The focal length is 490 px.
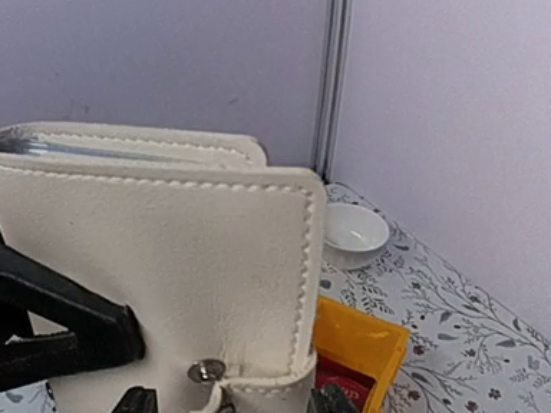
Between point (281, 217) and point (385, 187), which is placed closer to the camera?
point (281, 217)

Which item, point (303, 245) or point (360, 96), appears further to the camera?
point (360, 96)

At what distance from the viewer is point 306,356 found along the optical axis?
10.7cm

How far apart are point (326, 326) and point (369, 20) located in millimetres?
499

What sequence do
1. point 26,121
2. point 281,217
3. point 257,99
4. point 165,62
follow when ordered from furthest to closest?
point 257,99 > point 165,62 > point 26,121 > point 281,217

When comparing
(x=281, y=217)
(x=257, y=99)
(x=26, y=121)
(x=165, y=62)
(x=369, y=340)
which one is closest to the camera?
(x=281, y=217)

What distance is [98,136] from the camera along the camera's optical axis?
0.348ft

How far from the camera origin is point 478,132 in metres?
0.645

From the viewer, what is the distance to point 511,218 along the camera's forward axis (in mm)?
633

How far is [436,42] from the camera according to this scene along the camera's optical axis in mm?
661

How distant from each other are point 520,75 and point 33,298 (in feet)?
2.033

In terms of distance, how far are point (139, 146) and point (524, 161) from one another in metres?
0.608

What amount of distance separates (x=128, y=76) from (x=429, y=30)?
45.3 centimetres

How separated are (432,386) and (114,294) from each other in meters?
0.542

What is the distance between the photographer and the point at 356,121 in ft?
2.831

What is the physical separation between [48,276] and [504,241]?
66.8cm

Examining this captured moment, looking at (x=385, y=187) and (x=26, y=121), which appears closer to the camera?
(x=26, y=121)

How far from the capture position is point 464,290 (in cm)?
70.4

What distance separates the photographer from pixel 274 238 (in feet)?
0.307

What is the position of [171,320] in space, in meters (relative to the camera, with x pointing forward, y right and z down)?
(0.105, -0.023, 0.026)

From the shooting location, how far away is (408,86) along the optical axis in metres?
0.735

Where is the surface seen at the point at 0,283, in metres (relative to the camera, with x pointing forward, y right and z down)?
(0.102, -0.064, 0.020)

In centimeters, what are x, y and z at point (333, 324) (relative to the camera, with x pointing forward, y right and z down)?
(56.1, 6.9, 13.9)
